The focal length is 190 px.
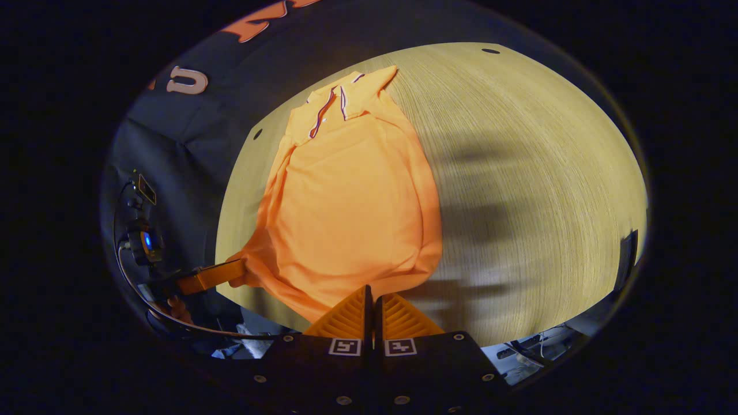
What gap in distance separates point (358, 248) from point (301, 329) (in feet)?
0.551

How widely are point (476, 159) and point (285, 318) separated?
0.348 meters

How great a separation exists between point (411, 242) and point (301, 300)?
0.154m

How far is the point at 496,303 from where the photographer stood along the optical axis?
0.381 ft

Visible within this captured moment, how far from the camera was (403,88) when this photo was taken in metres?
0.250

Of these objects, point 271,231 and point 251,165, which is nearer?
point 271,231

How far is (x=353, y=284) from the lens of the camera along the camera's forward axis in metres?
0.176

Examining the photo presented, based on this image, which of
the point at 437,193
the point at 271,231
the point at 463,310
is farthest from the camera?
the point at 271,231

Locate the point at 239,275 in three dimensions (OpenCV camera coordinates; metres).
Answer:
(-0.210, 0.116, 0.227)

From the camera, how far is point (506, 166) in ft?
0.480

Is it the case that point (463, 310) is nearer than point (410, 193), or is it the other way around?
point (463, 310)

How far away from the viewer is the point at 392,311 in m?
0.102

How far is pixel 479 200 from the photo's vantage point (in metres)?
0.153

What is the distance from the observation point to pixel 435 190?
0.172 m

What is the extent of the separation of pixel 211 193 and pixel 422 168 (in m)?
0.987

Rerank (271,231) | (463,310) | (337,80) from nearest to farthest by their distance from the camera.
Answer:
(463,310), (271,231), (337,80)

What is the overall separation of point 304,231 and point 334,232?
48 mm

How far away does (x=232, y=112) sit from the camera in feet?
1.520

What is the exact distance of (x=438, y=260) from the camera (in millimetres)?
153

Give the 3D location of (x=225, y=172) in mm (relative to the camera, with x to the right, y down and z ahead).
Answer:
(-672, -212, 647)

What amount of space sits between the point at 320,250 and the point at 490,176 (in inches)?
8.16

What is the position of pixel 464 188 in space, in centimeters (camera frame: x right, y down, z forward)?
(9.2, -2.6, 16.3)

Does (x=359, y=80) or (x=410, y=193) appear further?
(x=359, y=80)
